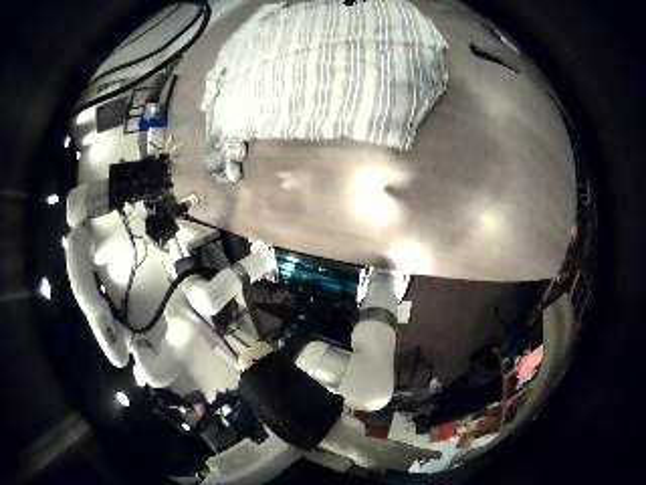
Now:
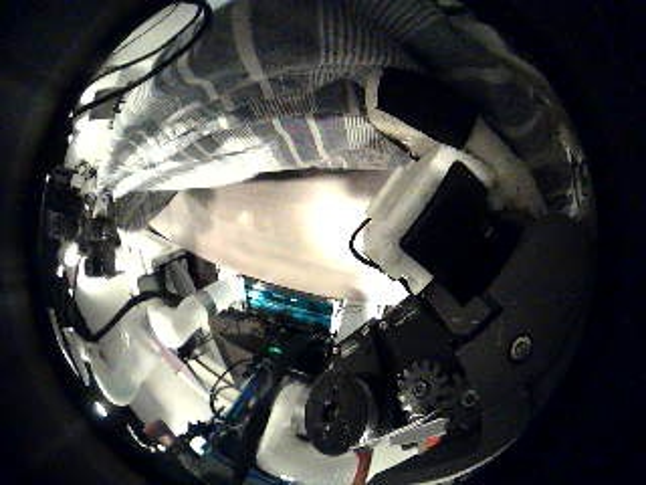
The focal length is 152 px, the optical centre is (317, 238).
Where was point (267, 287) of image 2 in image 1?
[297, 258]
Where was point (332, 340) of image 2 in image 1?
[357, 308]
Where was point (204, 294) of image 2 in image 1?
[238, 265]
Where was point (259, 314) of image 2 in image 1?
[290, 284]
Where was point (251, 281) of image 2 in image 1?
[282, 253]
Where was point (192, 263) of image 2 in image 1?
[227, 245]
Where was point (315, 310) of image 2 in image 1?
[343, 278]
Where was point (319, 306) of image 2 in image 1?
[347, 274]
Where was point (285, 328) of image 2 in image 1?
[314, 297]
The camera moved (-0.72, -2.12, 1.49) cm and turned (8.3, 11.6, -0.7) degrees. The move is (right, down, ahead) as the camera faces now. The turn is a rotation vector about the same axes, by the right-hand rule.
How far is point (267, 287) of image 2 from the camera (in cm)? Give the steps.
Same point in image 1: (297, 258)
Lens distortion: small
Without the rotation = (297, 258) rotated by (-8.3, -11.6, 0.7) degrees = (263, 282)
Parallax in y = 282 - 287 = -5 px, too small to triangulate
Depth ~ 48.5 cm
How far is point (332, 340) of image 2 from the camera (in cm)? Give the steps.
Same point in image 1: (357, 308)
Lens distortion: too large to triangulate
Depth ~ 45.5 cm
